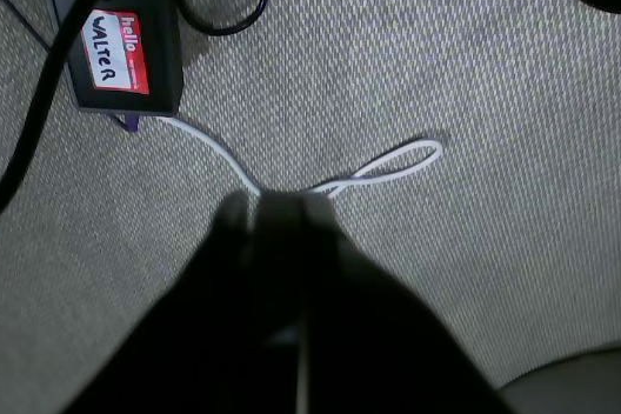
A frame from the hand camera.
[INFO] width (the red name label located at (118, 52)) (centimetres): 4.9
[INFO] the red name label located at (118, 52) depth from viewpoint (centimetres): 54.8
